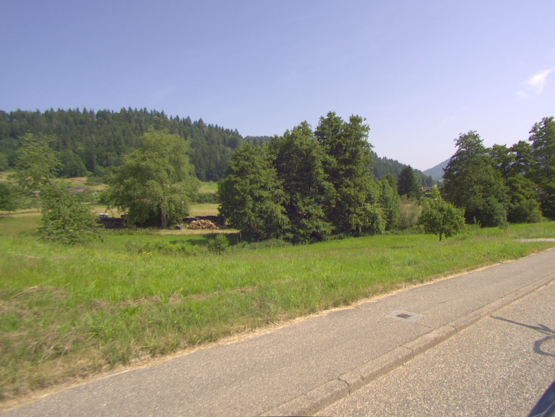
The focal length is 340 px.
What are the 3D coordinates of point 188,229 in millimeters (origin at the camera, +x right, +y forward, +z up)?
(-17428, 68442, -4031)

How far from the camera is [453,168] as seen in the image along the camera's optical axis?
63725 mm

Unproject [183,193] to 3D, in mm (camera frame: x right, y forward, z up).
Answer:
(-18689, 69921, 2924)

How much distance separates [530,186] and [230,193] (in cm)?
6176

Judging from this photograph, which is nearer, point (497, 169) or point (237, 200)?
point (237, 200)

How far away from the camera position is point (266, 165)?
51.6 m

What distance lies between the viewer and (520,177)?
221 feet

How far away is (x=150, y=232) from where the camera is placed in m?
62.6

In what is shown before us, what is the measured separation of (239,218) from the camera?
47542 mm

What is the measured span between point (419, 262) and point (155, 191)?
66.6m

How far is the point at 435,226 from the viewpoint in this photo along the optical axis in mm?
35854

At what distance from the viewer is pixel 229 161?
4889 centimetres

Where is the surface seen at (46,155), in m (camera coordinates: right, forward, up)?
(-24.58, 37.88, 5.48)

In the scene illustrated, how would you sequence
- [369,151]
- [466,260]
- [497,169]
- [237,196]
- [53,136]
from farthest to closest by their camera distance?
[497,169] → [369,151] → [237,196] → [53,136] → [466,260]

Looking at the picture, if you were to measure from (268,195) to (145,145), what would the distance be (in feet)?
106

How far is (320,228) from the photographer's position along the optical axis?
50.6m

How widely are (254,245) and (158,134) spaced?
35.5 meters

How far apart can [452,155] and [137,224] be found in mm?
64063

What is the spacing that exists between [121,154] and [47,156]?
122 ft

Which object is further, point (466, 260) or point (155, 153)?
point (155, 153)

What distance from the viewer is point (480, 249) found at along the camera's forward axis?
34.9 ft

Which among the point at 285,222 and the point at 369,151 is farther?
the point at 369,151

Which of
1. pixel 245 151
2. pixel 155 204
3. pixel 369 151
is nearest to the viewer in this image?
pixel 245 151
